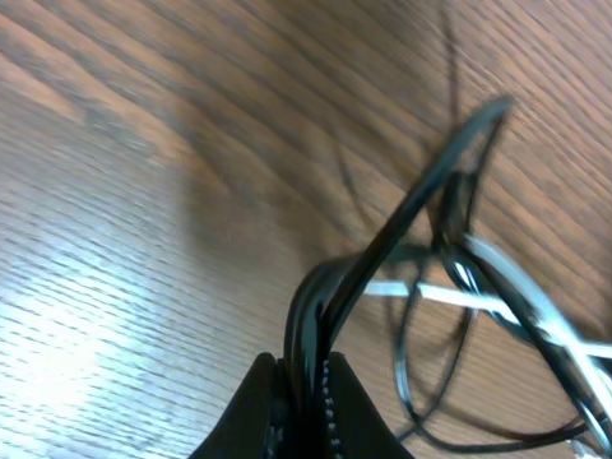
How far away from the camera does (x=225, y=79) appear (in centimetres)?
16.2

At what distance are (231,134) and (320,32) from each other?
0.056m

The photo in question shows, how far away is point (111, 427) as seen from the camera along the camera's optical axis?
0.169 metres

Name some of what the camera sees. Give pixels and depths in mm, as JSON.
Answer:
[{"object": "streaky wooden worktop", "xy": [42, 255], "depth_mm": 153}, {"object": "soft bright glare", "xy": [31, 357], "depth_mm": 156}]

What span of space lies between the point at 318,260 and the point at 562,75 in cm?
15.2

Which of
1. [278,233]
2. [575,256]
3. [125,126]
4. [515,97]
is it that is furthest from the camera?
[575,256]

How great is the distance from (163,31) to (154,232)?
0.250 ft

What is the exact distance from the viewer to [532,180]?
208 millimetres

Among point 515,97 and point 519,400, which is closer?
point 515,97

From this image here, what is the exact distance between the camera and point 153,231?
162mm

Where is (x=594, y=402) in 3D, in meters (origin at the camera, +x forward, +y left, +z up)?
(0.225, -0.157, -0.094)

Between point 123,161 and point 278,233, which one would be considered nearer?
point 123,161

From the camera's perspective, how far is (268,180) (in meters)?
0.172

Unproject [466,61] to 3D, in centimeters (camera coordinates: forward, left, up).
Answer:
(18.8, -7.3, 7.6)

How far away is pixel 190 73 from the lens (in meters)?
0.158

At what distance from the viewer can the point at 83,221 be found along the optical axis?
6.09 inches

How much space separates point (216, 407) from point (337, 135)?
0.129 meters

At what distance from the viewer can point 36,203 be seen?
150 mm
